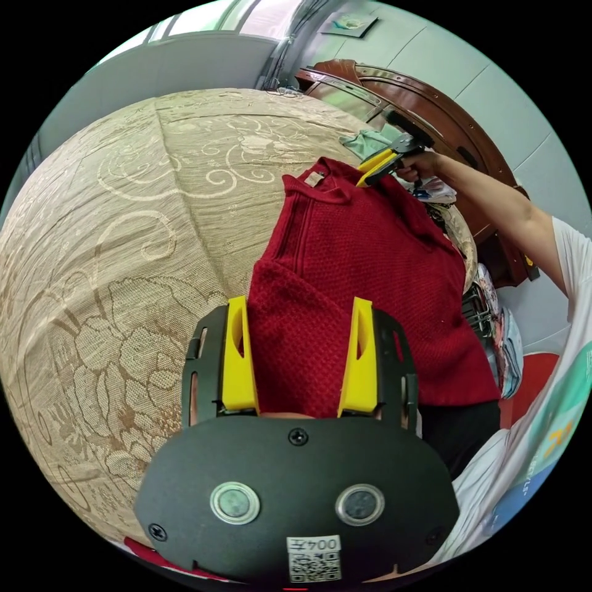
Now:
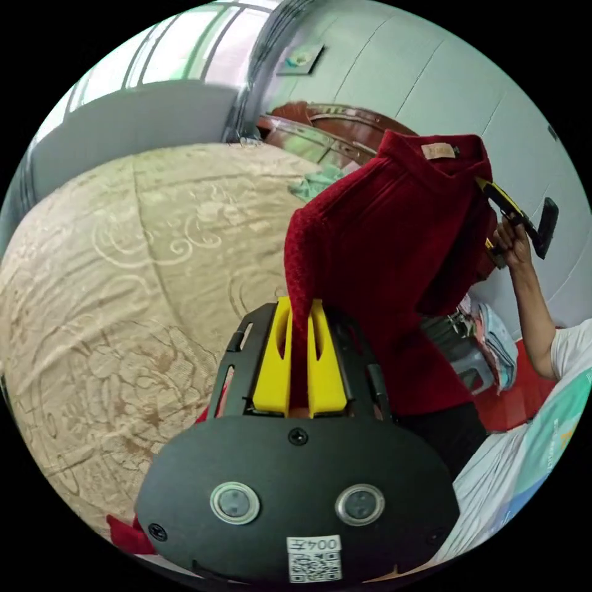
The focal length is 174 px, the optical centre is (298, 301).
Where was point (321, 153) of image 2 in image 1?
[372, 112]
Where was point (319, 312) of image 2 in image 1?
moved
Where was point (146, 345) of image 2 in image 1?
[166, 318]
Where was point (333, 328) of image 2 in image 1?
moved
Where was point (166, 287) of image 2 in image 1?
[202, 230]
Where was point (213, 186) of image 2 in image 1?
[257, 122]
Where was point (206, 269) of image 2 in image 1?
[260, 210]
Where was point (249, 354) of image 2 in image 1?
moved
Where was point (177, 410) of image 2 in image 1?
hidden
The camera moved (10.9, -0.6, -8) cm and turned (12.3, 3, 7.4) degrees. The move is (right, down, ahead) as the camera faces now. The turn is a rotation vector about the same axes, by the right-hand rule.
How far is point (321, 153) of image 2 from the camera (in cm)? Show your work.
Match in image 1: (372, 112)
Lens distortion: too large to triangulate
Depth by eye ≈ 99.1 cm
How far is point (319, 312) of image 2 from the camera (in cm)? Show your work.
Match in image 1: it moved, so can't triangulate
Depth by eye ≈ 10.6 cm
